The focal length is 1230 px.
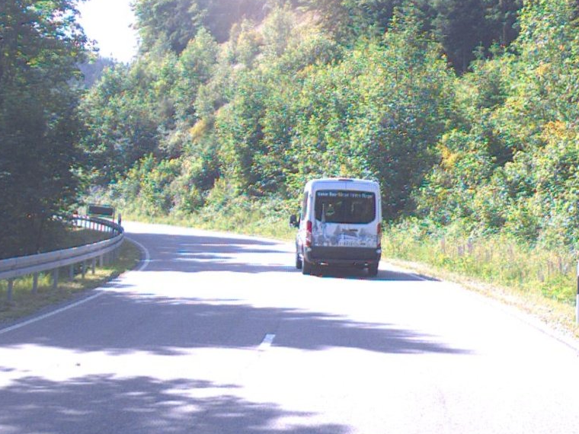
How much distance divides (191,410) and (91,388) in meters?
1.68

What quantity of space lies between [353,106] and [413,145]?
5.87m

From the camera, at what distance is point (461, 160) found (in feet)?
182

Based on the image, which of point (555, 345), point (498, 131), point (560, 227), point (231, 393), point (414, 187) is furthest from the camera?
point (414, 187)

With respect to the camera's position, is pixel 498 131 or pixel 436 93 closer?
pixel 498 131

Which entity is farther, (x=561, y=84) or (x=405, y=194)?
(x=405, y=194)

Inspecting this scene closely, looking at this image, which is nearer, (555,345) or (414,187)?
(555,345)

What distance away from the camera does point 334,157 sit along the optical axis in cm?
6620

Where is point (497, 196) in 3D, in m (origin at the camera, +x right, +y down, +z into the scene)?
(7.95, -0.78, 46.53)

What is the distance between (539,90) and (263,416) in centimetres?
3841

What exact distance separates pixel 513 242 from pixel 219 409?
25829 millimetres

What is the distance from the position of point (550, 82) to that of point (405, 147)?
14.2 meters

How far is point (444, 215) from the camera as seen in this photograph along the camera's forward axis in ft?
176

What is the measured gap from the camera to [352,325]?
18.2m

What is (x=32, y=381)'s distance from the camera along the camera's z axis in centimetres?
1229

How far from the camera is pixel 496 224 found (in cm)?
4362

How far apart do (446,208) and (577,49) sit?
1253 centimetres

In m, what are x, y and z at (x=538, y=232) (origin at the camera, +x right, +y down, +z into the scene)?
(7.80, 0.47, 38.13)

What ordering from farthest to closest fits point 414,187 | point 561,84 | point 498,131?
1. point 414,187
2. point 498,131
3. point 561,84

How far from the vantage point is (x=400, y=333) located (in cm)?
1701

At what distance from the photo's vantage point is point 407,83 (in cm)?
6278

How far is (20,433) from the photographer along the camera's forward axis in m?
9.31

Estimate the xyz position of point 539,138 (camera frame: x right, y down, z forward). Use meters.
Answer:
(9.96, -2.99, 48.59)
